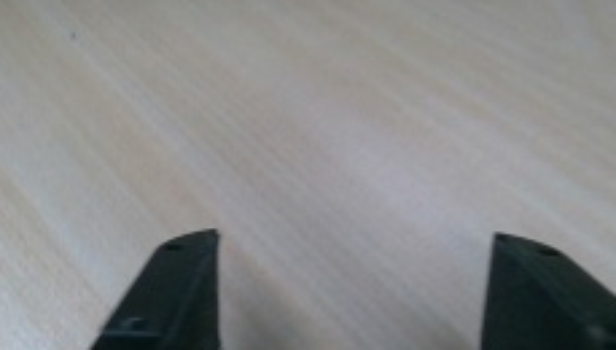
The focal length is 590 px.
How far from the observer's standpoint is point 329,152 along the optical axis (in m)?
0.137

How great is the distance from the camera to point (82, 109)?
145 millimetres

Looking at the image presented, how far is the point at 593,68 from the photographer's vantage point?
15.0 centimetres

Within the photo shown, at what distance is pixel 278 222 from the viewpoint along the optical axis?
12.7 cm

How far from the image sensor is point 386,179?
133mm

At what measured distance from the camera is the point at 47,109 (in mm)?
146

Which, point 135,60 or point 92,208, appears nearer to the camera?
point 92,208

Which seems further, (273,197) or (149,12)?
(149,12)

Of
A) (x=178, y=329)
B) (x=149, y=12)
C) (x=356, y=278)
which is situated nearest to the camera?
(x=178, y=329)

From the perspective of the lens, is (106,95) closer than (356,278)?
No

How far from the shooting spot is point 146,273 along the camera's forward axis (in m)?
0.081

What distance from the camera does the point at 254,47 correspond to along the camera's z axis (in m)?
0.156

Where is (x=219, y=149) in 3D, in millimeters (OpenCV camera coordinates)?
(-21, -6, 138)

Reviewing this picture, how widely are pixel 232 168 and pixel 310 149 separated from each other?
0.019m

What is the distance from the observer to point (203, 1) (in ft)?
0.545

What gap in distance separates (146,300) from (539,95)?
11.1 centimetres

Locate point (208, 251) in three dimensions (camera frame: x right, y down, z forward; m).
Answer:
(-0.015, 0.012, 0.089)

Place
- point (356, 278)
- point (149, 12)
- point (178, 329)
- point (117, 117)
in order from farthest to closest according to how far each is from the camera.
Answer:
point (149, 12) > point (117, 117) > point (356, 278) > point (178, 329)

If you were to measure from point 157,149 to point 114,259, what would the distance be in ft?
0.096

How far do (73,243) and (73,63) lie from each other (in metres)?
0.054

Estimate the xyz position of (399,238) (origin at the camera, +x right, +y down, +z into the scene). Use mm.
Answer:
(19, 14, 125)

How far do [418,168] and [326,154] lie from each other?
0.069 ft

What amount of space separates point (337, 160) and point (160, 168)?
1.62 inches
